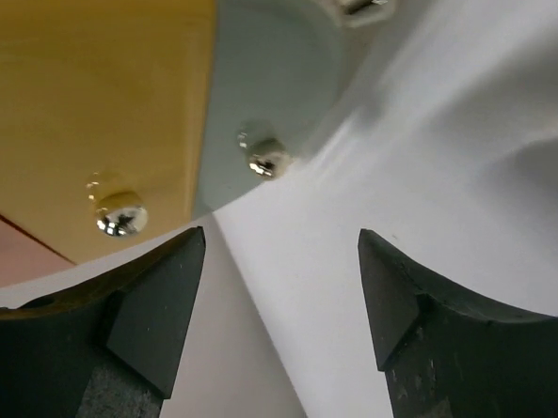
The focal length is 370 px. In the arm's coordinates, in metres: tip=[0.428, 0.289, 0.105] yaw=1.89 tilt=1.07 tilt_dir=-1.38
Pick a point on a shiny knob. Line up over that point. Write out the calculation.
Shiny knob: pixel (263, 160)
Where the gripper would land: (439, 170)
Error right in the image ~ -0.053 m
Error up in the image ~ -0.006 m, after correcting for the viewing angle (in raw pixels, the point is above the landing spot)
Image right, in the arm's axes = (cos(yaw), sin(yaw)) = (cos(1.89), sin(1.89)) = (-0.314, 0.949)
Image up, in the arm's axes = (-sin(yaw), cos(yaw)) = (-0.949, -0.314)
Move = error right * image right + error up * image up = -0.053 * (-0.314, 0.949) + (-0.006) * (-0.949, -0.314) = (0.022, -0.048) m
New position = tip + move = (0.428, 0.289) + (0.022, -0.048) = (0.450, 0.241) m
Length of the move = sqrt(0.022**2 + (-0.048)**2) = 0.053 m
Lined up before moving (within 0.02 m)? 0.053 >= 0.02, so no
